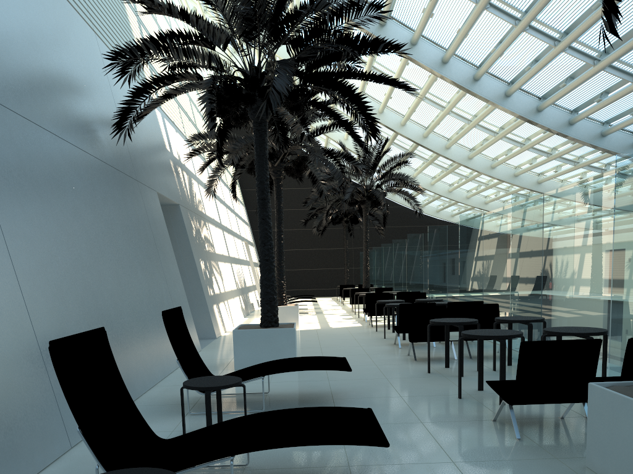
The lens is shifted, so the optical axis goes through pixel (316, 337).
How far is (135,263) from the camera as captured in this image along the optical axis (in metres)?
8.09

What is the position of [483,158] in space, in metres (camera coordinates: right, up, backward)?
(6.39, 6.82, -20.60)

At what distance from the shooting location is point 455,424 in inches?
206

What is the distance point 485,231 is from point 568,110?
6.31 meters

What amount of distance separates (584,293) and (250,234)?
83.8 ft

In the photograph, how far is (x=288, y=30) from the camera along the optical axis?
7.80 meters

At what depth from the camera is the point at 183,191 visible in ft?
44.5

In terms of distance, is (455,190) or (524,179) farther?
(455,190)

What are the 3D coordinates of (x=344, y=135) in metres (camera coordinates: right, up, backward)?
(1.37, 9.84, -26.25)

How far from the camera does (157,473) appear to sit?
2.77 m

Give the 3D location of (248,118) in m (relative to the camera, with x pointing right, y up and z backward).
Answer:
(-1.19, 3.87, -9.50)

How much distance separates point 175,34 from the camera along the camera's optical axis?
27.6 feet

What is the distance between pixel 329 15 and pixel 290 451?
6.56 metres

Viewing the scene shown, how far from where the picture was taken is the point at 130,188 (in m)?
8.86

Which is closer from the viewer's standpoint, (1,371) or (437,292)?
(1,371)

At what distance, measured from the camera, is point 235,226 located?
2394 centimetres

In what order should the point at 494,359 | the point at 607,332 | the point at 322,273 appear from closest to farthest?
1. the point at 607,332
2. the point at 494,359
3. the point at 322,273

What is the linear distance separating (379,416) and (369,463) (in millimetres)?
1380

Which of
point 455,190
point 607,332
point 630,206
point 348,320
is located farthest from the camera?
point 455,190

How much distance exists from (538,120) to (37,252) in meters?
13.8

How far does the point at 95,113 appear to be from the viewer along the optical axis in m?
8.05

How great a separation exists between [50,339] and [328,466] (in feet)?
9.31

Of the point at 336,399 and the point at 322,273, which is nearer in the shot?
the point at 336,399
